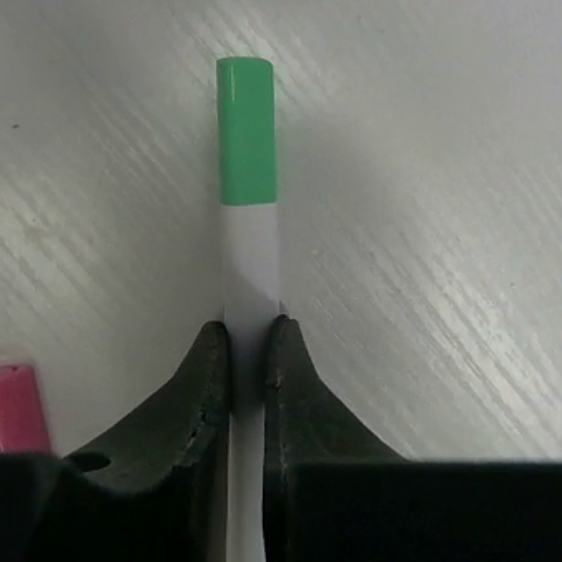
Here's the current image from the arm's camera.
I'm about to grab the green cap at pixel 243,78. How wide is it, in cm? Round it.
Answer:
1 cm
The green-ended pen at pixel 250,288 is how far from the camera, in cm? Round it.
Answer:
14 cm
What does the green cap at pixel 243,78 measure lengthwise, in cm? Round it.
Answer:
3 cm
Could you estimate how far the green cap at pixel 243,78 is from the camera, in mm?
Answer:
135 mm
